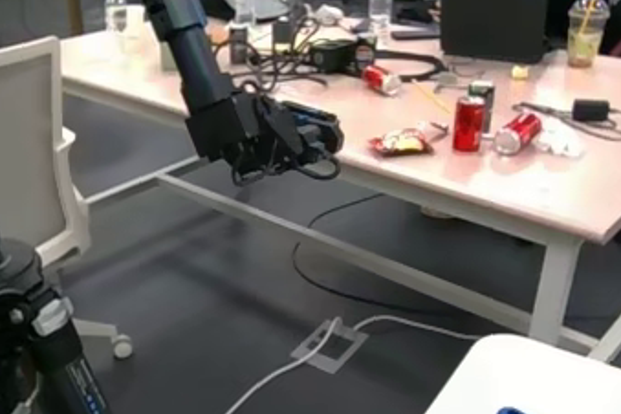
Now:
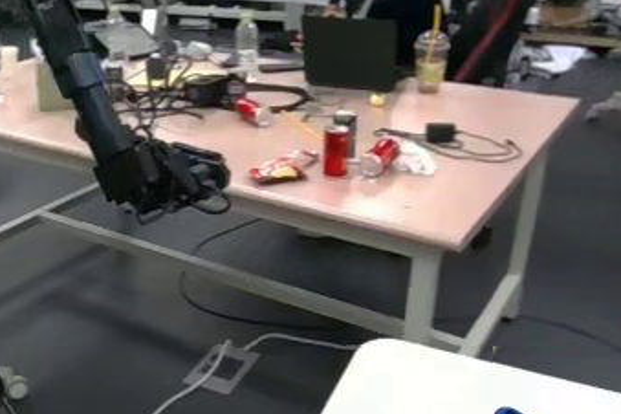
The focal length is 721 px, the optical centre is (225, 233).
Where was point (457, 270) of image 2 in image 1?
[598, 264]
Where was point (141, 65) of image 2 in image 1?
[268, 28]
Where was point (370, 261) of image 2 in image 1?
[499, 247]
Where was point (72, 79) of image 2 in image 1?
[168, 19]
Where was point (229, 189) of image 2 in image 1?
[343, 156]
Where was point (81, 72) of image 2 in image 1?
[179, 13]
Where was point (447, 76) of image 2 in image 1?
[603, 48]
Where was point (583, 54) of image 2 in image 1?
out of view
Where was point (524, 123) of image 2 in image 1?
out of view
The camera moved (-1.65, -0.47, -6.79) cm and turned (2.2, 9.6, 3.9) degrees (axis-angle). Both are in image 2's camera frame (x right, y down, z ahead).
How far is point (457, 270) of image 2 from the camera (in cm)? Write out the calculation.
In image 1: (598, 264)
Lens distortion: small
Corrected for the turn = (598, 264) rotated by (-2.2, -9.6, -3.9) degrees = (458, 269)
Disparity in x = 458 − 457 = 1 px, too small to triangulate
Depth by eye ≈ 272.0 cm
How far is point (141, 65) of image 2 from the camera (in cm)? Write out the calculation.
In image 1: (268, 28)
Lens distortion: small
Corrected for the turn = (268, 28) rotated by (-2.2, -9.6, -3.9) degrees = (134, 58)
Disparity in x = 134 − 141 = -7 px, too small to triangulate
Depth by eye ≈ 247.3 cm
